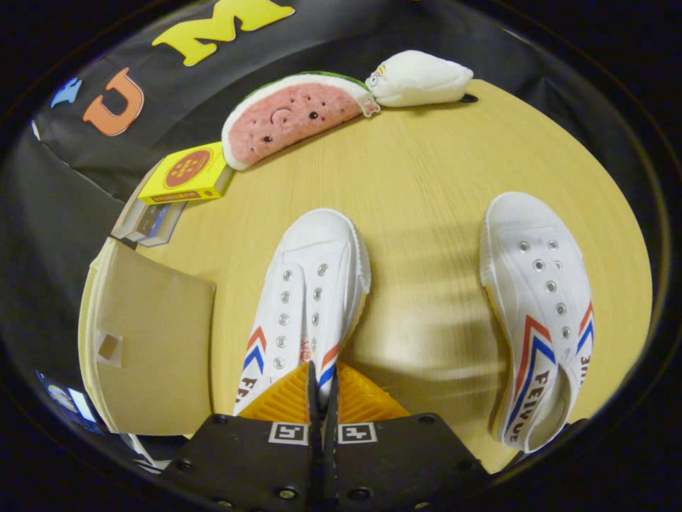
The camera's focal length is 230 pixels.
Determine whether the spot at 309,188 is positioned at a distance of less than 30 in from the camera. Answer in JSON. -> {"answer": true}
What distance separates the storage box at 152,340 from the camera? [inches] Answer in JSON. -> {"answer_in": 6.6}
Which is closer: the watermelon-slice plush at 291,113, the yellow carton at 187,173? Answer in JSON. -> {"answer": "watermelon-slice plush"}
What depth does the camera see the counter at 430,178 at? [inches] Answer in JSON. -> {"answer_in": 9.4}
Along the viewing direction, how far away is the spot at 343,128? [inches] Answer in JSON. -> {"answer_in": 13.9}
Compute the depth of the spot at 376,296 in camera coordinates. [inches] Answer in JSON. -> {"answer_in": 7.8}
